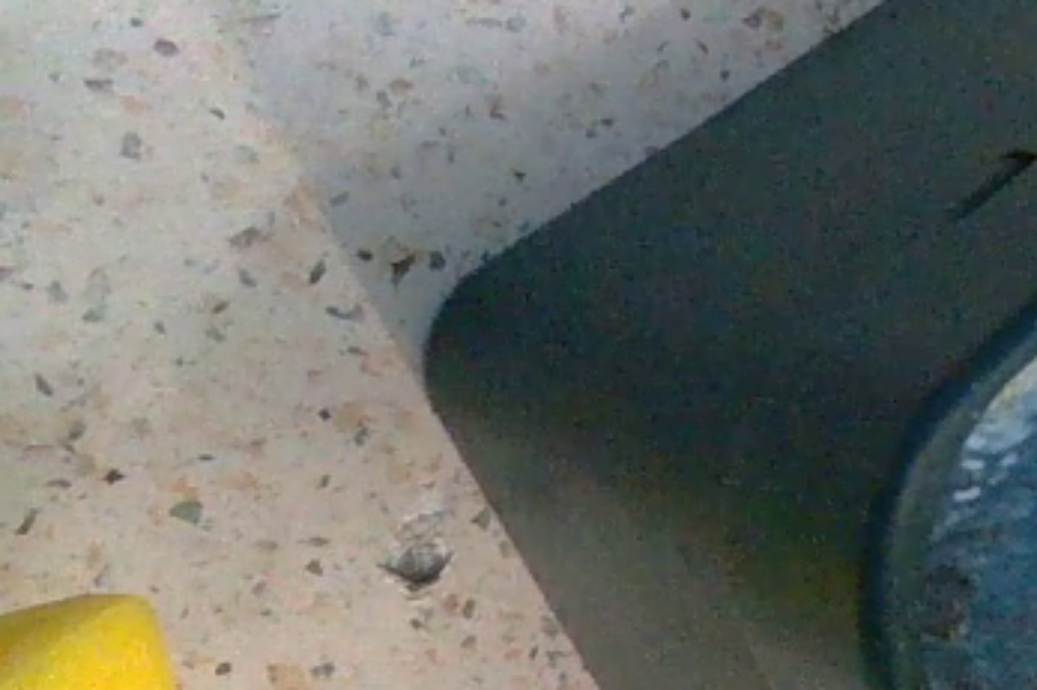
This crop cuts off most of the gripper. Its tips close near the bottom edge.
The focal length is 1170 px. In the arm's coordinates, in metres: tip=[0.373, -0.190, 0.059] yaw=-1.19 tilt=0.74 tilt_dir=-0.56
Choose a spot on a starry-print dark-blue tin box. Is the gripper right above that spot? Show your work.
Starry-print dark-blue tin box: pixel (808, 413)
Going straight down, the gripper lands at: (708, 661)
Gap right in the image ≈ -0.005 m (as if seen from straight overhead; perspective puts the point's pixel right of the landing spot)
Gap up in the image ≈ 0.023 m
Image right, in the arm's axes = (cos(yaw), sin(yaw)) = (cos(-1.19), sin(-1.19)) = (0.372, -0.928)
Image up, in the arm's axes = (-sin(yaw), cos(yaw)) = (0.928, 0.372)
Move = gap right · image right + gap up · image up = -0.005 · (0.372, -0.928) + 0.023 · (0.928, 0.372) = (0.019, 0.013) m
Target = tip + move = (0.373, -0.190) + (0.019, 0.013) = (0.392, -0.177) m
Distance to move = √(0.019² + 0.013²) = 0.023 m
Lined up (within 0.02 m)? 0.023 ≥ 0.02, so no
